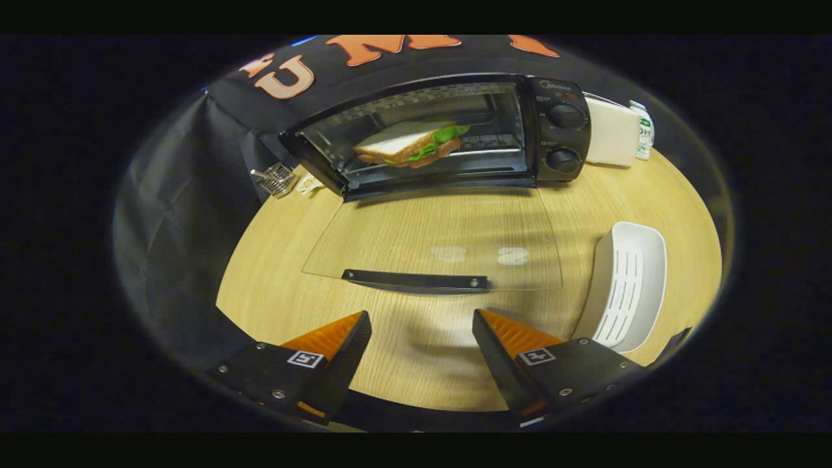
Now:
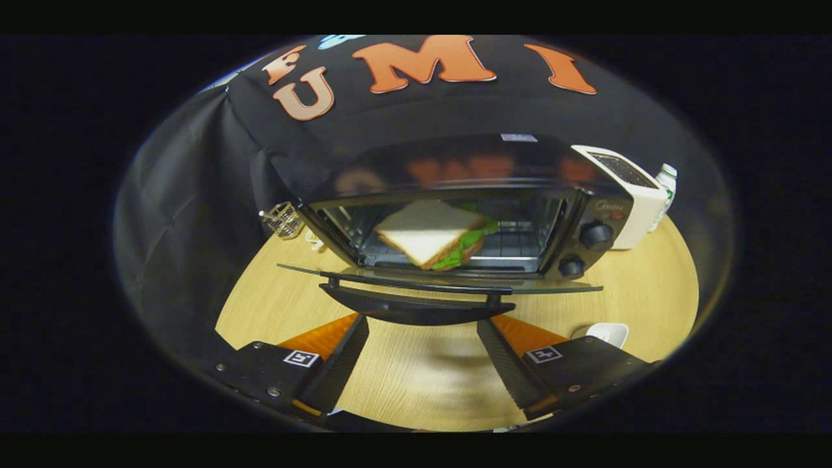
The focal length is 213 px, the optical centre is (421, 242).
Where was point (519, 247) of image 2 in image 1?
[500, 143]
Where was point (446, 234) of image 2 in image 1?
[418, 135]
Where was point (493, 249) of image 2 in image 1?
[474, 146]
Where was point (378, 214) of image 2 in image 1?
[356, 138]
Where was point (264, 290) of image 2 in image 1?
[260, 245]
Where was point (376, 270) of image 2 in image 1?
[360, 189]
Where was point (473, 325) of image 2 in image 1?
[464, 226]
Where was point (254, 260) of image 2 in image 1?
[251, 225]
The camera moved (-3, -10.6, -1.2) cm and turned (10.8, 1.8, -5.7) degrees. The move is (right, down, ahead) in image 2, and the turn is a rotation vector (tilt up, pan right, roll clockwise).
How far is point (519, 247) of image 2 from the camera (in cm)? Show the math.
In image 1: (500, 143)
Lens distortion: too large to triangulate
Estimated depth ≈ 29.0 cm
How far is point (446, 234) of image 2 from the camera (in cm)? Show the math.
In image 1: (418, 135)
Lens distortion: too large to triangulate
Estimated depth ≈ 29.3 cm
